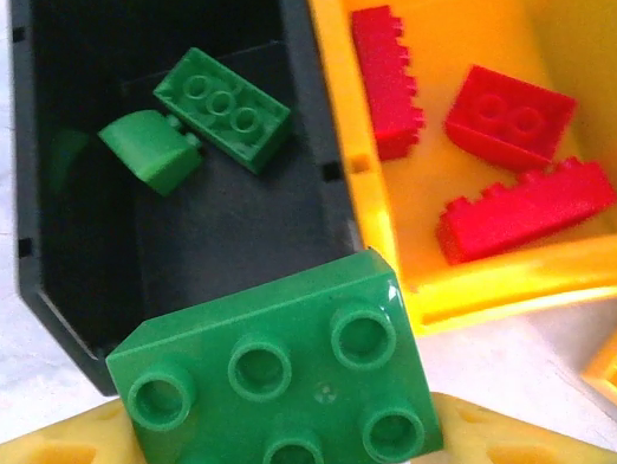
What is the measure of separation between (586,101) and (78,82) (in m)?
0.225

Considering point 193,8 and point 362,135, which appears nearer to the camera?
point 362,135

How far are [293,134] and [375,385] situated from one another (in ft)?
0.602

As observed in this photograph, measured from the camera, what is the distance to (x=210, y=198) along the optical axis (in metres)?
0.238

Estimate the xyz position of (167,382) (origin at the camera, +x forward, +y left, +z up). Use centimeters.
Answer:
(7.3, 2.3, -2.4)

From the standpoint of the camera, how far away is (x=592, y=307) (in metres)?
0.208

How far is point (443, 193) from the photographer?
0.225 metres

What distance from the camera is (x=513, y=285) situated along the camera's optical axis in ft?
0.579

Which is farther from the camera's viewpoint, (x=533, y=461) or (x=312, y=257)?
(x=312, y=257)

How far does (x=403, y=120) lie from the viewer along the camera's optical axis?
203 mm

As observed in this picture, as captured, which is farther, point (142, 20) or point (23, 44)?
point (142, 20)

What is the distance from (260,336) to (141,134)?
177mm

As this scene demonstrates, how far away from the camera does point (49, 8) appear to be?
0.199 meters

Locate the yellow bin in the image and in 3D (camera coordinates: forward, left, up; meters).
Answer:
[510, 287], at (0.177, -0.076, -0.021)

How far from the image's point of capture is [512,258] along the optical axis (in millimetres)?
173

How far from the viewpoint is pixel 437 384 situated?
8.17 inches

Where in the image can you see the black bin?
(50, 304)

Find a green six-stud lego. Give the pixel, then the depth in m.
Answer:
[274, 405], 0.075 m

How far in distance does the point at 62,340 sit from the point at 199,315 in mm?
119

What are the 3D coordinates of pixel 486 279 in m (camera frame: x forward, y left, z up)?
(0.174, -0.066, -0.018)
